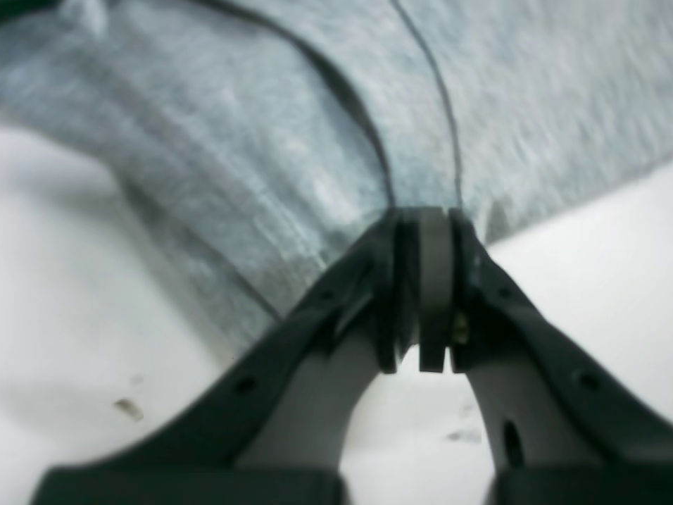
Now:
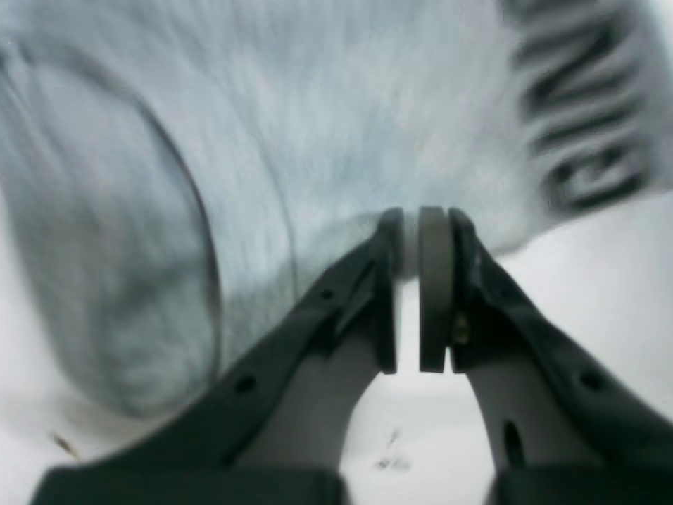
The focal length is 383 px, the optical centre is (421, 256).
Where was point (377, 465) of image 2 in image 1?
[450, 437]
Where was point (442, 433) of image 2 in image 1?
hidden
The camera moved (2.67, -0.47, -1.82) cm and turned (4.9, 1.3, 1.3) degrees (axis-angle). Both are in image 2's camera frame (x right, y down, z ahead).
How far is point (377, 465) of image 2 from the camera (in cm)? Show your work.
In image 1: (450, 437)
Lens distortion: small
With the camera's turn undone = (450, 437) rotated by (-4.9, -1.3, -1.3) degrees = (447, 478)
Shift in x = 447 − 377 = 70 px
Pixels from centre = 447 − 421 = 26 px
Depth = (focal length × move right − pixels from centre × move ahead) / shift = (383 × 2.67 − 26 × (-1.82)) / 70 = (1022.61 − (-47.32)) / 70 = 1069.93 / 70 = 15.3 cm
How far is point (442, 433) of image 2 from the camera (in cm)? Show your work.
In image 1: hidden, so can't triangulate
Depth ≈ 16.1 cm
